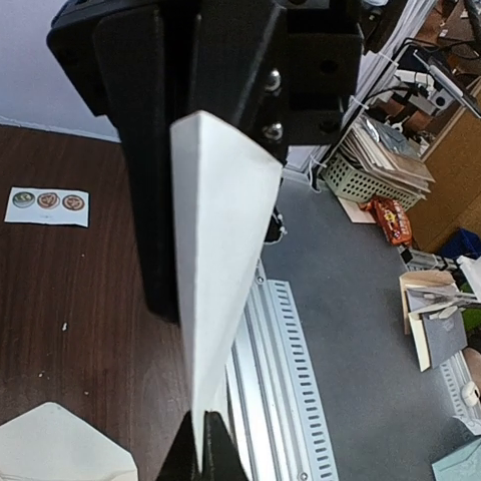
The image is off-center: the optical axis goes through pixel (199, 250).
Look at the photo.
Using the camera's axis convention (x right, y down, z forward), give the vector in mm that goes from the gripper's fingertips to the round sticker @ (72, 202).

(-181, -120, 357)

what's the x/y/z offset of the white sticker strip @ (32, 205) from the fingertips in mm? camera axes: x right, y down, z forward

(-230, -114, 327)

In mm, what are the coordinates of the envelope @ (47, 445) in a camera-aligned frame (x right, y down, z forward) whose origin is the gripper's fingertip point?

(-142, 127, 162)

